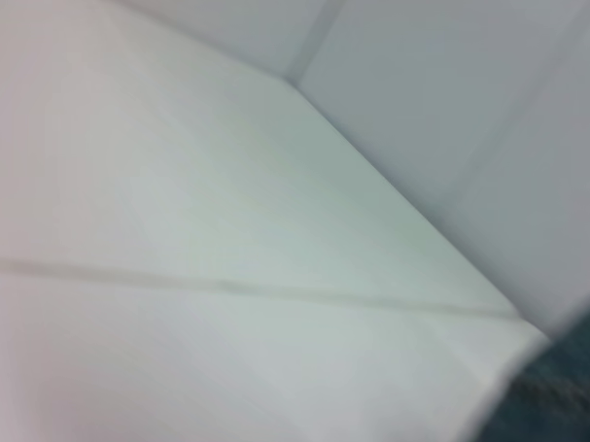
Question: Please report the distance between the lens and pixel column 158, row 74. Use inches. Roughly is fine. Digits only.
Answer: 27

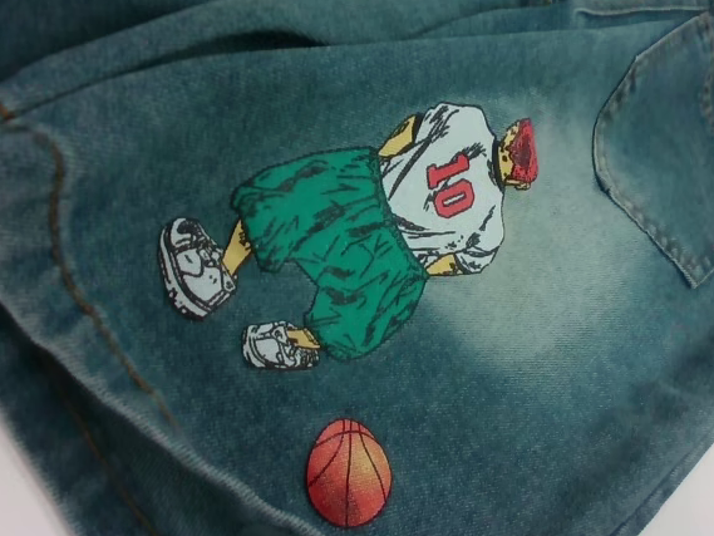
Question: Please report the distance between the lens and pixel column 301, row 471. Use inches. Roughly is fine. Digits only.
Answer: 8

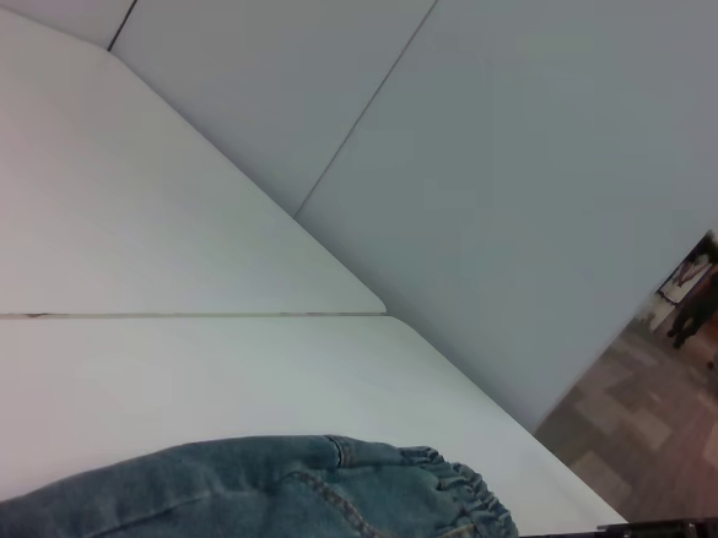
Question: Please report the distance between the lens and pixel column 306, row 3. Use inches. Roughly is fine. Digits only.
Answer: 36

